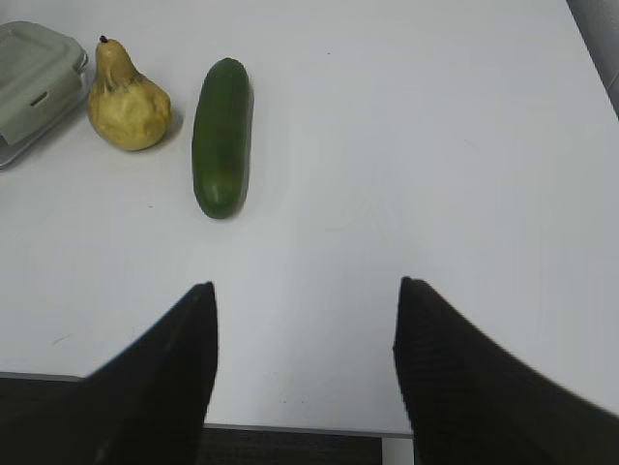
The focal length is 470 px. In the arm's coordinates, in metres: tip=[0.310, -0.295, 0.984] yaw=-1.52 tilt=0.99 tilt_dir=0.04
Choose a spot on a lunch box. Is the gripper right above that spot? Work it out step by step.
Lunch box: at (34, 82)
Spot straight below the gripper: (295, 434)
Error right in the picture ≈ -0.217 m
Error up in the picture ≈ 0.265 m
Picture right, in the arm's axes = (cos(yaw), sin(yaw)) = (cos(-1.52), sin(-1.52)) = (0.051, -0.999)
Picture up, in the arm's axes = (-sin(yaw), cos(yaw)) = (0.999, 0.051)
Move = error right × picture right + error up × picture up = -0.217 × (0.051, -0.999) + 0.265 × (0.999, 0.051) = (0.254, 0.230) m
Target = tip + move = (0.310, -0.295) + (0.254, 0.230) = (0.564, -0.065) m
Distance to move = √(0.254² + 0.230²) = 0.343 m
Lined up (within 0.02 m)? 0.343 ≥ 0.02, so no
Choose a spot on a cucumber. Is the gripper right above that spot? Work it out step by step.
Cucumber: at (221, 137)
Spot straight below the gripper: (295, 434)
Error right in the picture ≈ -0.060 m
Error up in the picture ≈ 0.219 m
Picture right, in the arm's axes = (cos(yaw), sin(yaw)) = (cos(-1.52), sin(-1.52)) = (0.051, -0.999)
Picture up, in the arm's axes = (-sin(yaw), cos(yaw)) = (0.999, 0.051)
Move = error right × picture right + error up × picture up = -0.060 × (0.051, -0.999) + 0.219 × (0.999, 0.051) = (0.216, 0.071) m
Target = tip + move = (0.310, -0.295) + (0.216, 0.071) = (0.526, -0.224) m
Distance to move = √(0.216² + 0.071²) = 0.227 m
Lined up (within 0.02 m)? 0.227 ≥ 0.02, so no
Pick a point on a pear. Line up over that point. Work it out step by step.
Pear: at (126, 103)
Spot straight below the gripper: (295, 434)
Error right in the picture ≈ -0.137 m
Error up in the picture ≈ 0.241 m
Picture right, in the arm's axes = (cos(yaw), sin(yaw)) = (cos(-1.52), sin(-1.52)) = (0.051, -0.999)
Picture up, in the arm's axes = (-sin(yaw), cos(yaw)) = (0.999, 0.051)
Move = error right × picture right + error up × picture up = -0.137 × (0.051, -0.999) + 0.241 × (0.999, 0.051) = (0.234, 0.149) m
Target = tip + move = (0.310, -0.295) + (0.234, 0.149) = (0.544, -0.146) m
Distance to move = √(0.234² + 0.149²) = 0.277 m
Lined up before moving (within 0.02 m)? 0.277 ≥ 0.02, so no
